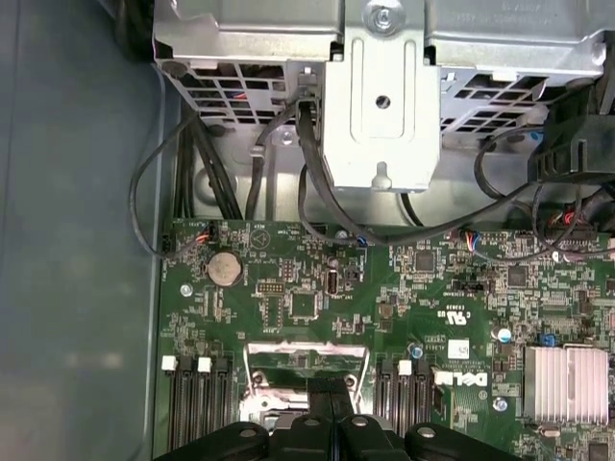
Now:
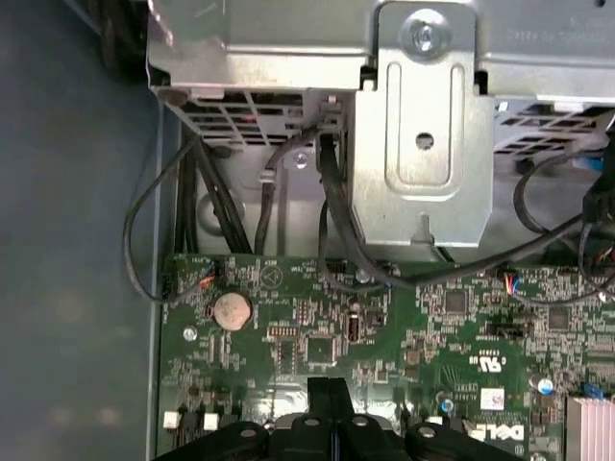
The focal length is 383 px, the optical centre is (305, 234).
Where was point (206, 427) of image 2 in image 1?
[200, 370]
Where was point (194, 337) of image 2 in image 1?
[190, 293]
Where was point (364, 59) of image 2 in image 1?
[333, 36]
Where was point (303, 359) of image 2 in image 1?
[288, 313]
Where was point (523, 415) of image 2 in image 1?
[486, 363]
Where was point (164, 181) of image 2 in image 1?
[165, 151]
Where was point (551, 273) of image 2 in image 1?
[509, 236]
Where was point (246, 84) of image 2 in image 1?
[236, 57]
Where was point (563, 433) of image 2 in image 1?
[522, 380]
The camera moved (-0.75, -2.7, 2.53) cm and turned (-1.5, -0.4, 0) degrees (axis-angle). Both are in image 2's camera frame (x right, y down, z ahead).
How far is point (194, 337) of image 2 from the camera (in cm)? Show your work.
Match in image 1: (190, 293)
Lens distortion: small
Without the rotation = (190, 293) rotated by (1.5, 0.4, 0) degrees = (193, 283)
Shift in y = 283 - 337 = -54 px
Pixels from centre = 283 - 234 = 49 px
Depth = (focal length * move down - pixels from centre * move ahead) / shift = (383 * (-2.7) - 49 * 2.53) / (-54) = (-1034.1 - 123.97) / (-54) = -1158.07 / (-54) = 21.4 cm
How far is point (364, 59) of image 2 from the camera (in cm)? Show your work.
Match in image 1: (333, 36)
Lens distortion: small
Without the rotation = (333, 36) rotated by (1.5, 0.4, 0) degrees = (336, 23)
Shift in y = 23 - 59 = -36 px
Pixels from centre = 23 - 234 = -211 px
Depth = (focal length * move down - pixels from centre * move ahead) / shift = (383 * (-2.7) - (-211) * 2.53) / (-36) = (-1034.1 - (-533.83)) / (-36) = -500.27 / (-36) = 13.9 cm
